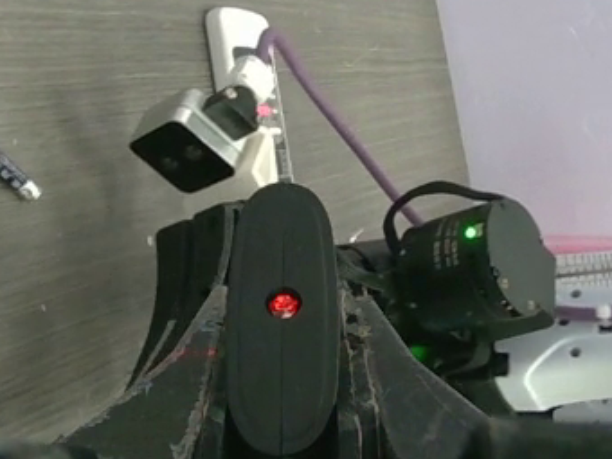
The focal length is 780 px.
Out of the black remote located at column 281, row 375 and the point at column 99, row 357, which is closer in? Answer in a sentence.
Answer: Measured from the camera, the closer of the black remote located at column 281, row 375 and the point at column 99, row 357 is the black remote located at column 281, row 375.
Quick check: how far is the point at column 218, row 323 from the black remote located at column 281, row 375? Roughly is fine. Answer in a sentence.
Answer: Measured in 3D, the distance from the point at column 218, row 323 to the black remote located at column 281, row 375 is 0.03 m.
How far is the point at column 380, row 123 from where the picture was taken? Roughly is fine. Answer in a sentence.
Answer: The camera sees the point at column 380, row 123 at a depth of 0.69 m.
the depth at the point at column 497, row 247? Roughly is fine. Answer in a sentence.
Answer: The point at column 497, row 247 is at a depth of 0.35 m.
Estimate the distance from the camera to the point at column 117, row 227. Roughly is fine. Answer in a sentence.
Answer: The estimated depth of the point at column 117, row 227 from the camera is 0.41 m.
